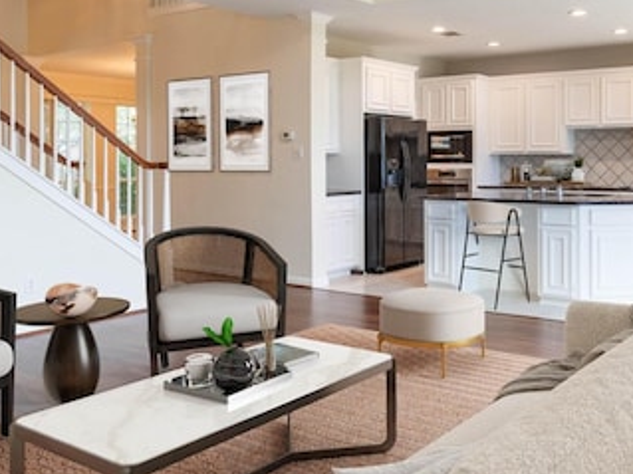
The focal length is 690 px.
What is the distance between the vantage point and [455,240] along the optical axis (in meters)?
6.13

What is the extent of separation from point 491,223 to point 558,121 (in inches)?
132

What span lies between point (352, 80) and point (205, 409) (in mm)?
5639

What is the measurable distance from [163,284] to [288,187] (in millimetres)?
2924

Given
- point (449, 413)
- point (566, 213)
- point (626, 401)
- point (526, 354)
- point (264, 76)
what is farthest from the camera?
point (264, 76)

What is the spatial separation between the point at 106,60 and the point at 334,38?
13.1 ft

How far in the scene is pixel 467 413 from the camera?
323cm

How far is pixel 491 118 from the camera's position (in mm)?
8703

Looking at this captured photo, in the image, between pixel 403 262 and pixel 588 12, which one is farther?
pixel 403 262

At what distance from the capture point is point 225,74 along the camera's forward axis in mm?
7244

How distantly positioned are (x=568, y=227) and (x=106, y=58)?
23.7ft

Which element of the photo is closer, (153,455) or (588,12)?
(153,455)

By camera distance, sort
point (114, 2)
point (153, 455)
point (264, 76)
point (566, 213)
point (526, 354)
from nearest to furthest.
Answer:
point (153, 455) < point (526, 354) < point (566, 213) < point (264, 76) < point (114, 2)

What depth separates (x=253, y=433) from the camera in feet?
10.4

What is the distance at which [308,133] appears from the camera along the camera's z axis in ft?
21.3

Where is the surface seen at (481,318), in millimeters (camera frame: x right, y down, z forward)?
(917, 448, 3766)

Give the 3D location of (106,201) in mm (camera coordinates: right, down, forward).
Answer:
(-1631, -306, 5784)

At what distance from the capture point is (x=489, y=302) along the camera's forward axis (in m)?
5.62

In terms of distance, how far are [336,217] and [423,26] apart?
2175 millimetres

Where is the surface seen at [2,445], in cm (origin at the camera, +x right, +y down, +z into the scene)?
(-128, 85, 323)

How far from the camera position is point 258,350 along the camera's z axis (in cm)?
278

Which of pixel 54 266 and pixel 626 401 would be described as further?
pixel 54 266

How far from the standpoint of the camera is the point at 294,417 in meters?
3.28
